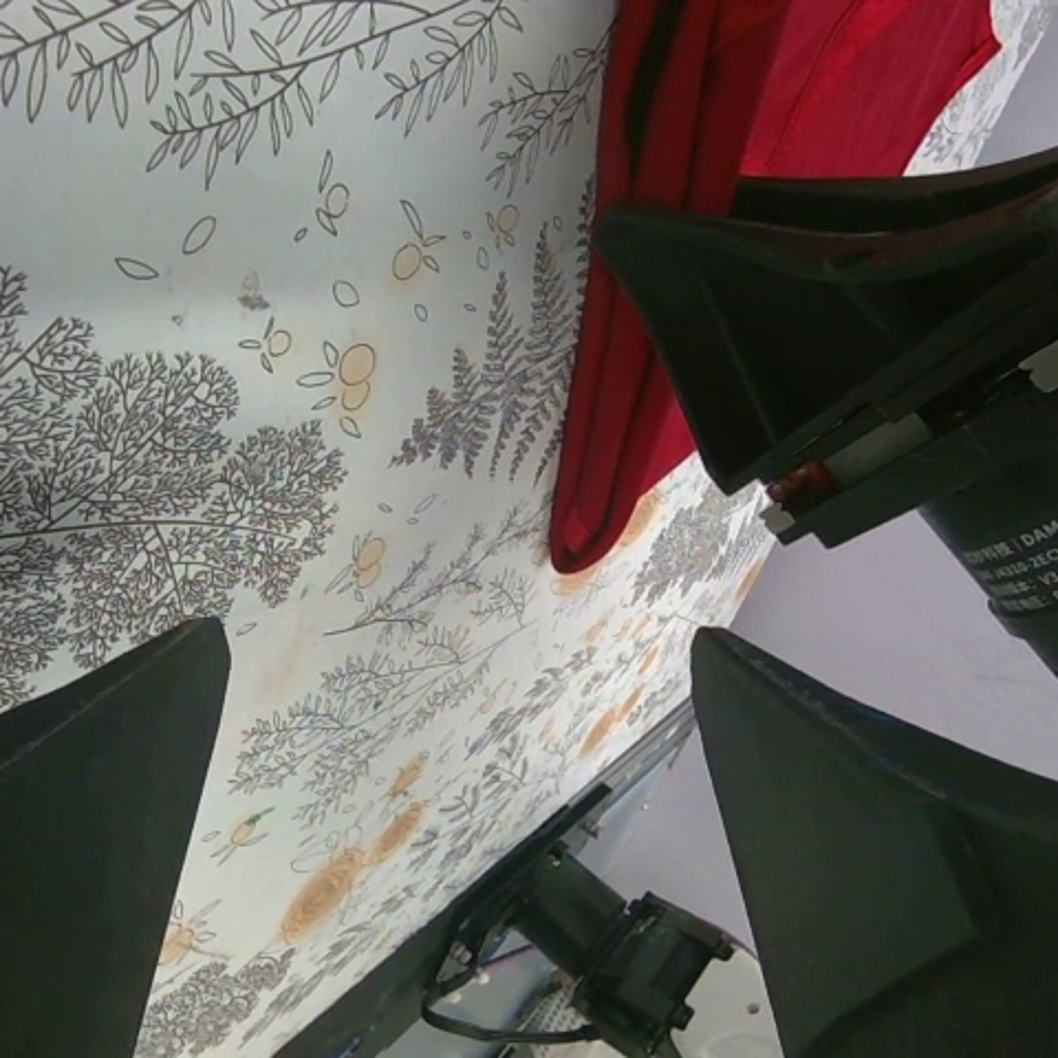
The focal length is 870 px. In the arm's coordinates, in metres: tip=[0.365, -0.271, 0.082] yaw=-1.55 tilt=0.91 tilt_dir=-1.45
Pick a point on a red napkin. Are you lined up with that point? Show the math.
Red napkin: at (757, 98)
Going straight down, the gripper lands at: (224, 493)
Offset right in the picture ≈ 0.133 m
Offset up in the picture ≈ 0.049 m
Picture right, in the arm's axes = (cos(yaw), sin(yaw)) = (cos(-1.55), sin(-1.55)) = (0.021, -1.000)
Picture up, in the arm's axes = (-sin(yaw), cos(yaw)) = (1.000, 0.021)
Move = offset right × picture right + offset up × picture up = 0.133 × (0.021, -1.000) + 0.049 × (1.000, 0.021) = (0.052, -0.132) m
New position = tip + move = (0.365, -0.271) + (0.052, -0.132) = (0.417, -0.403) m
Distance to move = √(0.052² + (-0.132)²) = 0.142 m
Lined up (within 0.02 m)? 0.142 ≥ 0.02, so no
